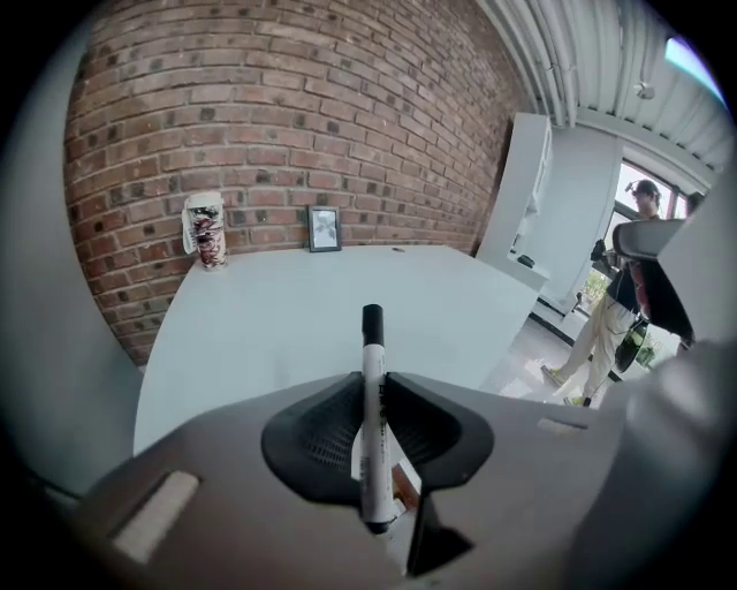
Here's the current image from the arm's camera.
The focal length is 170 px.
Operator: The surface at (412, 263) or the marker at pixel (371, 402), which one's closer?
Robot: Closer: the marker at pixel (371, 402)
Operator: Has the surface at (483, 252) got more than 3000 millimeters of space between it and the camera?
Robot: No.
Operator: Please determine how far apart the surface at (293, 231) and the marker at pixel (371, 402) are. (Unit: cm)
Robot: About 56.1 centimeters, straight-line.
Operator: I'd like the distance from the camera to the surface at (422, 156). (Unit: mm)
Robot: Looks like 623 millimeters.
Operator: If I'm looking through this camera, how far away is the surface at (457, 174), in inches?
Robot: Looks like 31.4 inches.
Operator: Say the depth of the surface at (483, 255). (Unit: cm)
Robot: Estimated at 127.2 centimeters.
